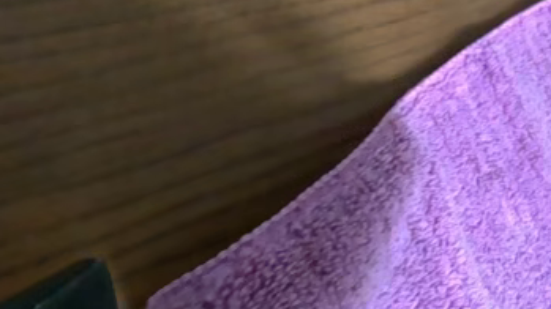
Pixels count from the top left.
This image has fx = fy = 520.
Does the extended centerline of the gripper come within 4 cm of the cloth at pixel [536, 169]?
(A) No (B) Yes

A

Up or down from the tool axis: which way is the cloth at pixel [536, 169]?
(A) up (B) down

B

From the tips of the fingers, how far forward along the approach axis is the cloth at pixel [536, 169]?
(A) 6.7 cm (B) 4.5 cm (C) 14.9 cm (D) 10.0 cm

D

